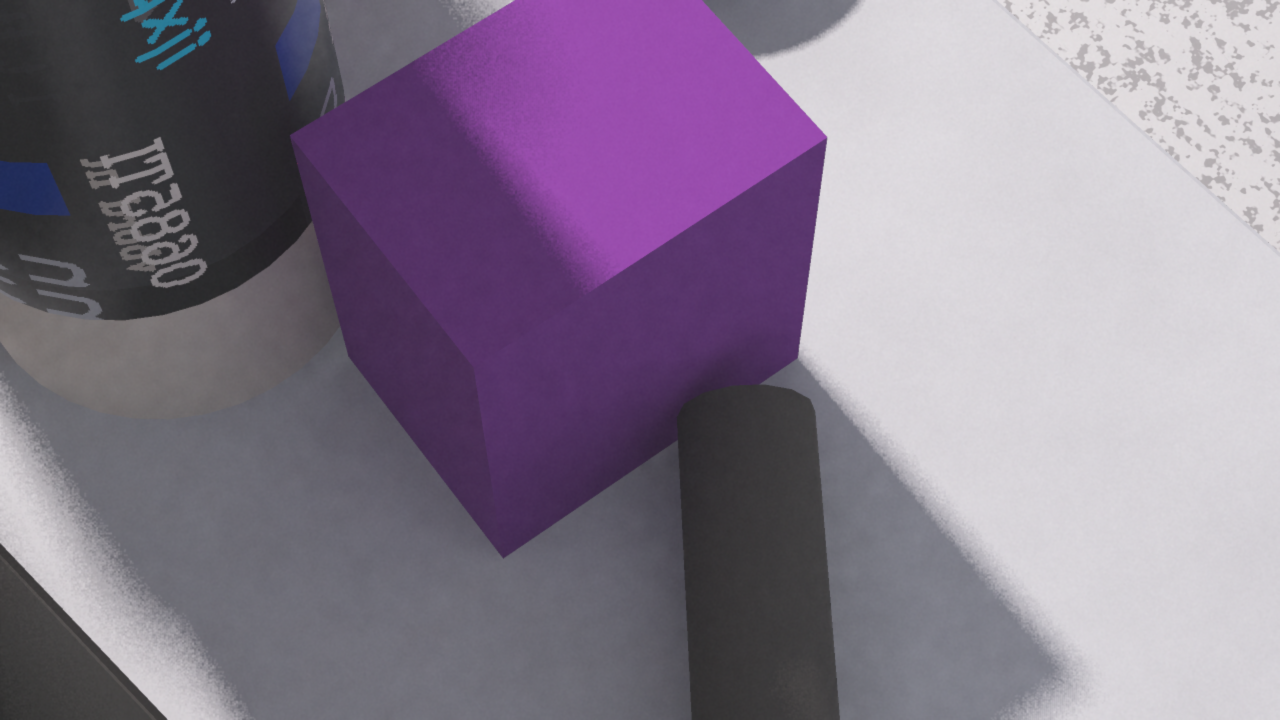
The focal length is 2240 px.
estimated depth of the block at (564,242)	0.345 m
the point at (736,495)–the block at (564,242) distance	0.063 m
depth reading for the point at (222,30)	0.329 m
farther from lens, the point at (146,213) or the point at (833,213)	the point at (833,213)
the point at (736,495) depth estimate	0.384 m
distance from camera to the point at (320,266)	0.404 m
